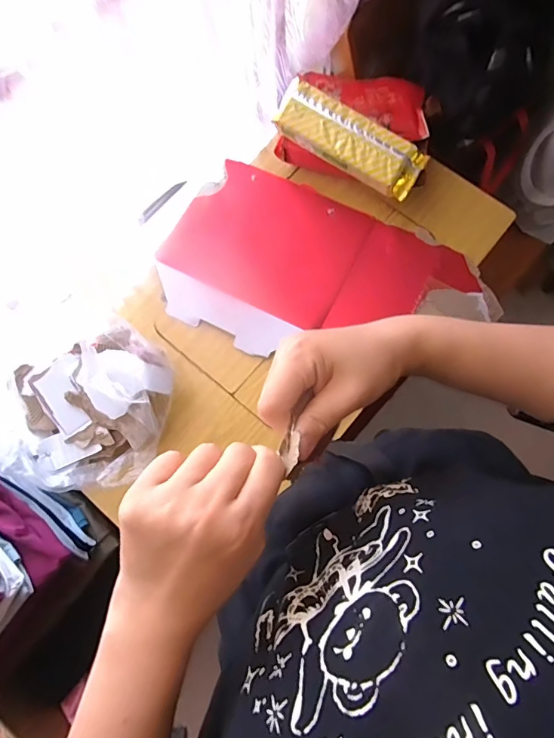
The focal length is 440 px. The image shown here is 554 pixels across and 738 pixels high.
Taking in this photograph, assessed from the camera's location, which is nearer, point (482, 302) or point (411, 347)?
point (411, 347)

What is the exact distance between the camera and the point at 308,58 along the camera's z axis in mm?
782

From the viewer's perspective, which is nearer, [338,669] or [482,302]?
[338,669]

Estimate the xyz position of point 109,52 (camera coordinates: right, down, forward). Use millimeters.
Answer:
(-235, -446, 618)

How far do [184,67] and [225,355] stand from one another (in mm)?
452

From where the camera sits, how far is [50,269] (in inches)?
28.22

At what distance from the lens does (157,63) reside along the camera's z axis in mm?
661

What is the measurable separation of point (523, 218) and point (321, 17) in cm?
67.3

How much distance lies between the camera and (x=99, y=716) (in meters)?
0.240

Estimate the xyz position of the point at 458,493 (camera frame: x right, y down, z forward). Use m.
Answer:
(0.113, 0.078, 0.270)

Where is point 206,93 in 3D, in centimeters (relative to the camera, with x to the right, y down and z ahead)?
(-11.7, -45.5, 72.4)

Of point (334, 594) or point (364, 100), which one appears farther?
point (364, 100)

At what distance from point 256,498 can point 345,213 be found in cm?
63.0

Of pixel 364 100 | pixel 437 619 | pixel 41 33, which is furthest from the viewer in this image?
pixel 364 100

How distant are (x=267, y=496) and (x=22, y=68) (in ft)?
2.116

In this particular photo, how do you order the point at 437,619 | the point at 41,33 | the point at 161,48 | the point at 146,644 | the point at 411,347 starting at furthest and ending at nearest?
the point at 161,48
the point at 41,33
the point at 411,347
the point at 146,644
the point at 437,619

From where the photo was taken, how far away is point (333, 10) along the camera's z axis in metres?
0.721

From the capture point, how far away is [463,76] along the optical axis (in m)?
0.691

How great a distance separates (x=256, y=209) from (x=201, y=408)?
364 millimetres

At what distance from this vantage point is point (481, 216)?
759 mm

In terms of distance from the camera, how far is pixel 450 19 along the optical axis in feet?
2.068

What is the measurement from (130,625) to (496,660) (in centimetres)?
18.7

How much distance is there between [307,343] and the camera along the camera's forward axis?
0.284 m
